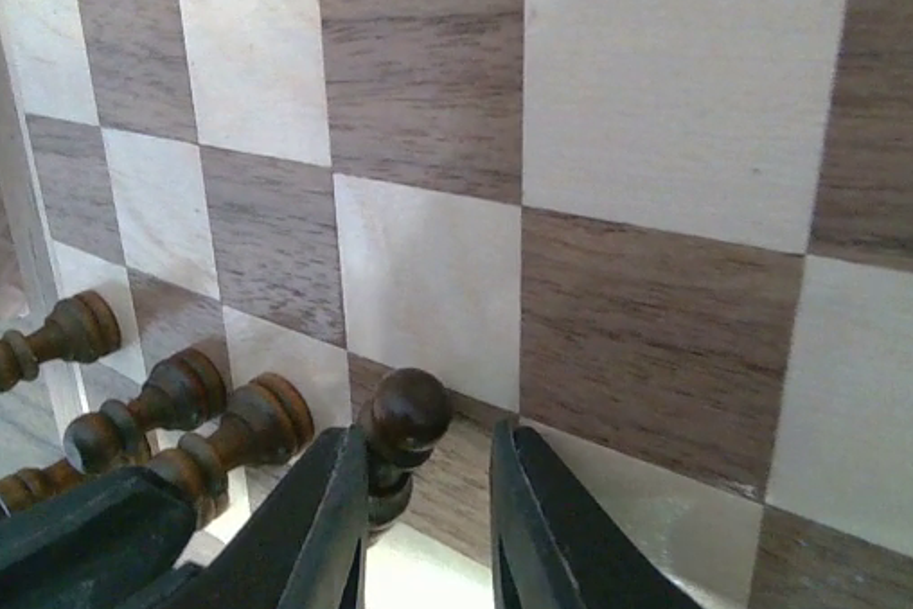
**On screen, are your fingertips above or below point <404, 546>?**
above

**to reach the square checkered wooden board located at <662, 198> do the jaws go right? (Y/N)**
Y

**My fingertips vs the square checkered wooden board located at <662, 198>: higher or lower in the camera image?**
lower

